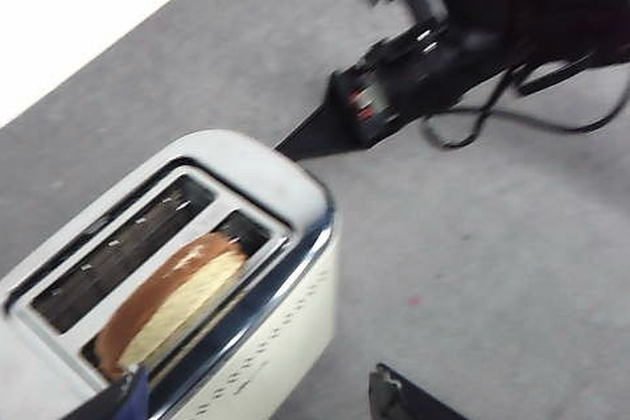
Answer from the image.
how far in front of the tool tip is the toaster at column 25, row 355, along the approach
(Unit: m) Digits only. 0.210
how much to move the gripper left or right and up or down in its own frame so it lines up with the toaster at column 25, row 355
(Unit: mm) left: 143; down: 109
